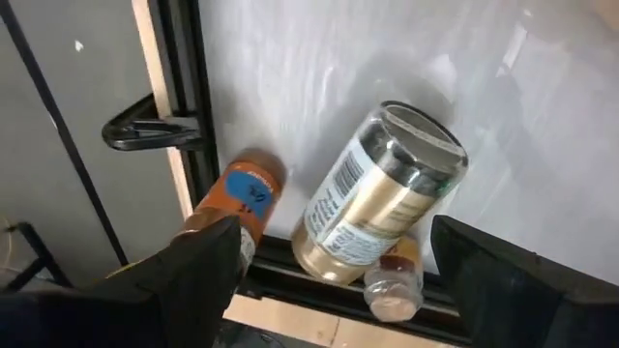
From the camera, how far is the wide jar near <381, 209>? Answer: 15.9 centimeters.
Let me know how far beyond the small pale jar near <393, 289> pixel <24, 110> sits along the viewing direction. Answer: Pixel <24, 110> is 127.0 centimeters farther back.
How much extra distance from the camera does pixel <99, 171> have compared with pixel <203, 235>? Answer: Around 154.0 centimeters deeper.
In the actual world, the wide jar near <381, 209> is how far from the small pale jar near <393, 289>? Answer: approx 7.9 centimeters
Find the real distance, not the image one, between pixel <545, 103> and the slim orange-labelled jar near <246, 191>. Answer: Looks like 17.7 centimeters.
